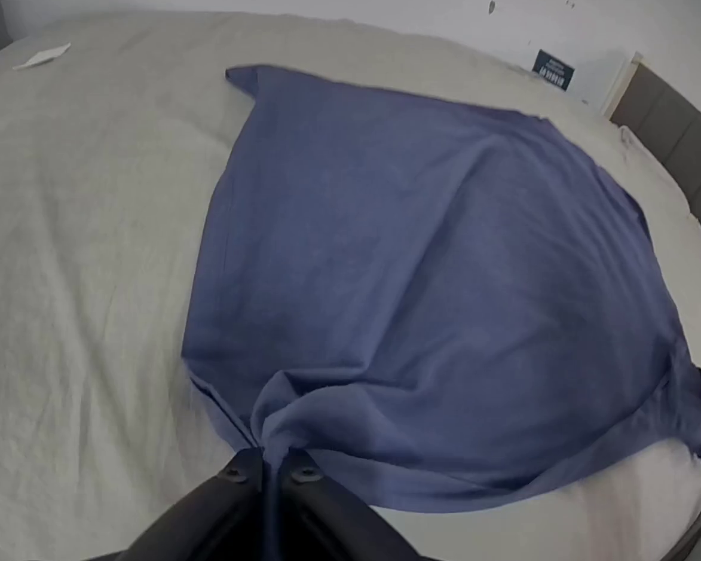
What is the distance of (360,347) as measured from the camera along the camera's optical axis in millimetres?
194

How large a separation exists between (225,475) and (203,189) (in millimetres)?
216

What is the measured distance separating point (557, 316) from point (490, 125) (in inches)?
11.64

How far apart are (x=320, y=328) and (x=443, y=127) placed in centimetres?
33.6

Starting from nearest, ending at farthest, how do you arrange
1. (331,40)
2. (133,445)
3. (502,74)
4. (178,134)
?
1. (133,445)
2. (178,134)
3. (331,40)
4. (502,74)

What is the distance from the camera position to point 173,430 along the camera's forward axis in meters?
0.139

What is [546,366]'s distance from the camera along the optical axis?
22.8cm

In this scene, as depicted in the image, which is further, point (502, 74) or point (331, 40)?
point (502, 74)

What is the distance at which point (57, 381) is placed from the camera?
0.426ft

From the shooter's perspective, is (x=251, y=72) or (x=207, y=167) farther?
(x=251, y=72)

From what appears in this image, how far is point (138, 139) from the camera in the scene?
25.5 centimetres

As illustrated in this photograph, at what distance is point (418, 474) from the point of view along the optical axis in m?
0.155

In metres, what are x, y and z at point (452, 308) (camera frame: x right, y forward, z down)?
(0.072, 0.235, 0.019)

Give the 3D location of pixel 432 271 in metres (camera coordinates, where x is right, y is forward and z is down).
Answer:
(0.061, 0.249, -0.007)

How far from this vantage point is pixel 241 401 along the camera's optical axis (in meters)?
0.156

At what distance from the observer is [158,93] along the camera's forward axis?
311 millimetres

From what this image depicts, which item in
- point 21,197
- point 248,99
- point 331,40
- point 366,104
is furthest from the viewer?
point 331,40

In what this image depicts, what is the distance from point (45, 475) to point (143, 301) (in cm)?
11.7

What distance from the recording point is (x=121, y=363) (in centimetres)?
14.9

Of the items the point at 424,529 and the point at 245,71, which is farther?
the point at 245,71

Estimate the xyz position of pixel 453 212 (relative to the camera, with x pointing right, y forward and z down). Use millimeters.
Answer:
(94, 300, -61)

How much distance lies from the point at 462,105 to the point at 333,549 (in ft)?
1.763

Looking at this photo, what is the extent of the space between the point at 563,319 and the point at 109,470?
0.343 meters
